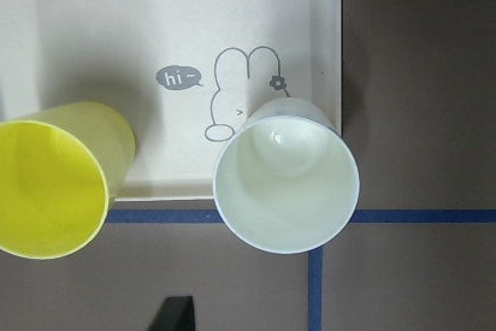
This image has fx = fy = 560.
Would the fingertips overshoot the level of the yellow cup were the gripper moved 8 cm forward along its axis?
no
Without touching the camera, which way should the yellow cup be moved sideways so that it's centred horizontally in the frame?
right
